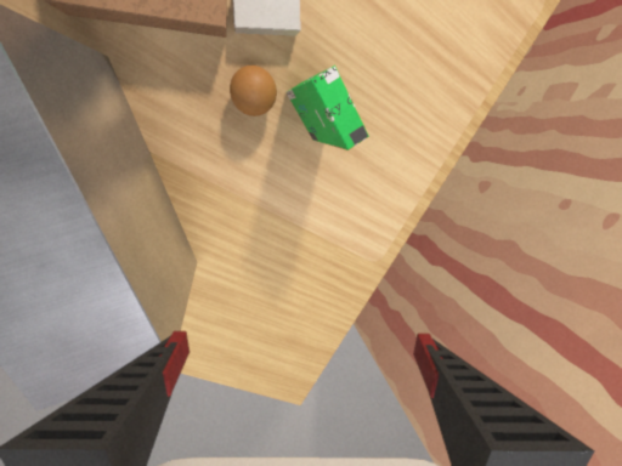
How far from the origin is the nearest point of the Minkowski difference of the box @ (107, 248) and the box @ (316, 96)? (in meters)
0.143
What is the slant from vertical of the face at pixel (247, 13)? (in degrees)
90
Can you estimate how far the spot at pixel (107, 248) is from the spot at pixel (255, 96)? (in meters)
0.175
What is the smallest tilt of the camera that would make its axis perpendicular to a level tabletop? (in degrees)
23
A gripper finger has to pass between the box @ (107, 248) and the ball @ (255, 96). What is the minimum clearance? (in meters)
0.090
